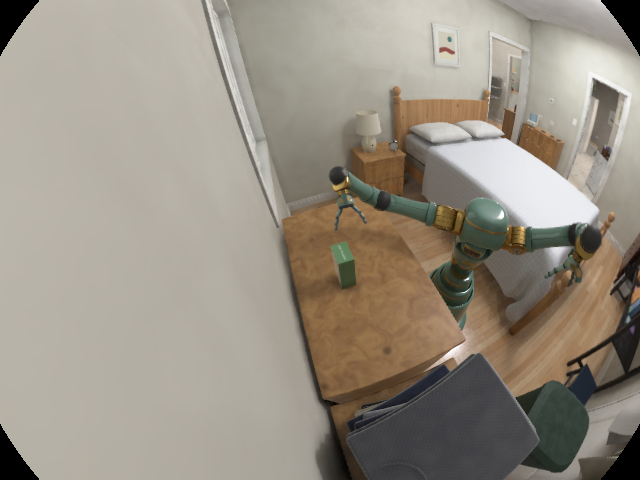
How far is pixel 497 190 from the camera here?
128.2 centimetres

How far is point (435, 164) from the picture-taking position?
1.836 meters

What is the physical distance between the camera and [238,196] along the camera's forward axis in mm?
444

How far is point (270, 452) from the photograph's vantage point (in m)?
0.165

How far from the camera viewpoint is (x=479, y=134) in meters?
1.873

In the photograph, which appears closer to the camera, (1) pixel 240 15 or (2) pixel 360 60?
(1) pixel 240 15

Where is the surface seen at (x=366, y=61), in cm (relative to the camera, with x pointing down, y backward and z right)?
(-172.6, -163.4, 45.0)

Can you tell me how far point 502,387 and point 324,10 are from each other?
2514 mm

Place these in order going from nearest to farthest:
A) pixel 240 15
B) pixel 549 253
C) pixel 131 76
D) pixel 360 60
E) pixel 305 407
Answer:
pixel 131 76, pixel 305 407, pixel 549 253, pixel 240 15, pixel 360 60

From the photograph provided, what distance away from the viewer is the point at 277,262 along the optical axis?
0.714 m

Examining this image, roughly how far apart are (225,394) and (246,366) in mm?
69

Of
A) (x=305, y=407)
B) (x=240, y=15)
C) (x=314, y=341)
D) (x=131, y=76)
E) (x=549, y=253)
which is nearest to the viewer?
(x=131, y=76)

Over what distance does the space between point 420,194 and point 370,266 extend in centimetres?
202.7

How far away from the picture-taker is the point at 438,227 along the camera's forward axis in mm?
770

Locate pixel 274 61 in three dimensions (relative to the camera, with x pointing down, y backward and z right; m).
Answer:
(-1.570, -1.488, -0.400)

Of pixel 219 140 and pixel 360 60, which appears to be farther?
pixel 360 60

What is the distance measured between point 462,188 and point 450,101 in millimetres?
1336

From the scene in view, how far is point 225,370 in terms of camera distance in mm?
176

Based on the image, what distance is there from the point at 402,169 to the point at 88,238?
2.417 metres

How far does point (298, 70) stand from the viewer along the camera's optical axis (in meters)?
1.597

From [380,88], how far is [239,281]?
7.727 ft

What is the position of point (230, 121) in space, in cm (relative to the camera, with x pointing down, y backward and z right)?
(-33.0, -52.5, -25.0)

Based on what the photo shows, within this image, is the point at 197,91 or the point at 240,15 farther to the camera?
the point at 240,15
